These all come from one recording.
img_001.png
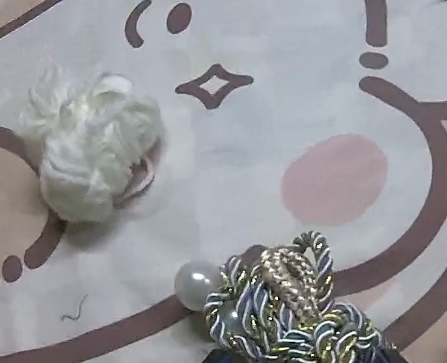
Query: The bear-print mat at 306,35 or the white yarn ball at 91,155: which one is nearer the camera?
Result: white yarn ball
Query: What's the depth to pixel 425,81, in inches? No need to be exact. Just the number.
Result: 9
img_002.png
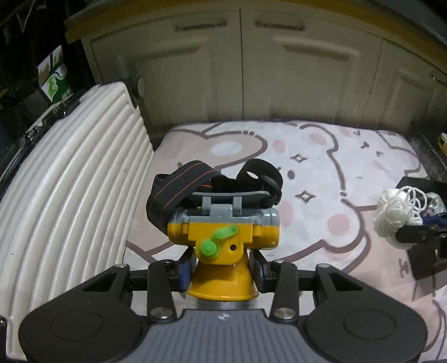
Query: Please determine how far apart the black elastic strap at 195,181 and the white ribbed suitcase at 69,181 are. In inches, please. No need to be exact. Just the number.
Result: 8
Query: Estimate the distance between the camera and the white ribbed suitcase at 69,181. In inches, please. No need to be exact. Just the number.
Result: 8
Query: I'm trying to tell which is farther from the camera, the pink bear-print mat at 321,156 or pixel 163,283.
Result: pink bear-print mat at 321,156
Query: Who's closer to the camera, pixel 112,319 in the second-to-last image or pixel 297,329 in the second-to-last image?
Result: pixel 297,329 in the second-to-last image
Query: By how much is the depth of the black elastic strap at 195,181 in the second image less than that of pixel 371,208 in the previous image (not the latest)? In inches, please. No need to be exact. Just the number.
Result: 3
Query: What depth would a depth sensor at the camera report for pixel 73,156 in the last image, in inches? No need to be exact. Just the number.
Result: 8
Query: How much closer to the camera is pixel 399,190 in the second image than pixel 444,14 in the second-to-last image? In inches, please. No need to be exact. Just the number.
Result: 3
